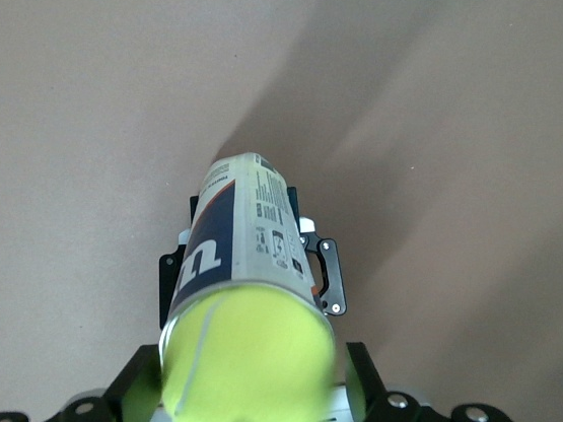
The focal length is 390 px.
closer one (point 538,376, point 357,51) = point 357,51
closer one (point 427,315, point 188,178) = point 188,178
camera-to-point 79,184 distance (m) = 0.339
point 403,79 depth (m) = 0.328
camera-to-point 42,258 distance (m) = 0.366
